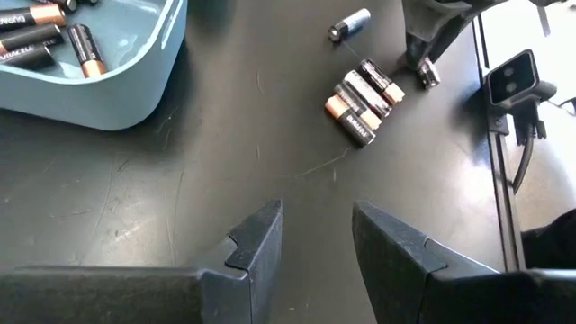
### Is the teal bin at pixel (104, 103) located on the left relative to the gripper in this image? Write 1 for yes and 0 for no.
1

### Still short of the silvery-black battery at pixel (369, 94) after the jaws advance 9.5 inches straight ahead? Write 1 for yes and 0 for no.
0

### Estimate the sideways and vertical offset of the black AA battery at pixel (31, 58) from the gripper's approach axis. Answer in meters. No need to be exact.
Shift 0.18 meters left and 0.06 meters up.

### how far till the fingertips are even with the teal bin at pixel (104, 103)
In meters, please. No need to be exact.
0.06 meters.

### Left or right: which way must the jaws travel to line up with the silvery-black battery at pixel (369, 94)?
Confirmed: right.

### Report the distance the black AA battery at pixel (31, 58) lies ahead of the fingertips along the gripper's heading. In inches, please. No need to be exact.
Close to 4 inches.

